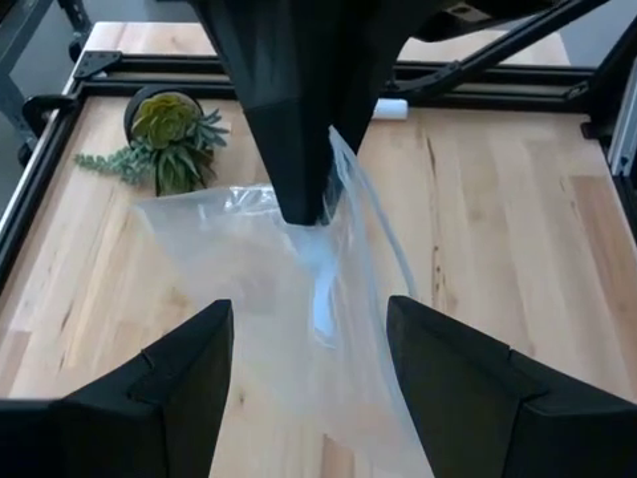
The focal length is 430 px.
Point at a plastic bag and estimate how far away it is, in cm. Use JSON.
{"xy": [206, 218], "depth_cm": 53.0}
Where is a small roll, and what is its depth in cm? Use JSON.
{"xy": [392, 108], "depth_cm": 58.8}
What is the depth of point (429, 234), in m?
0.51
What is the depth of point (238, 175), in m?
0.57
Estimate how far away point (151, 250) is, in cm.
51.6
